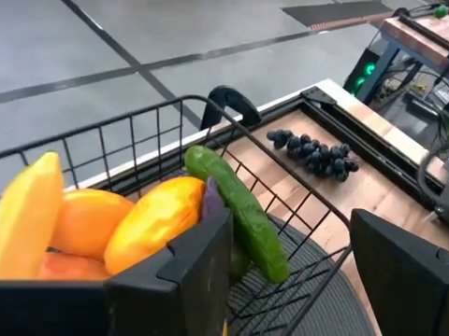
After a 20 centimeters push forward along its pointing axis, is the end effector still shy of the cucumber at pixel x=239, y=215?
a. No
b. Yes
a

Looking down from my wrist, is the banana at pixel x=20, y=219 off to my left?
a. Yes
b. No
a

Looking at the image, does the cucumber at pixel x=239, y=215 sit to the right of the end effector?
a. No
b. Yes
a

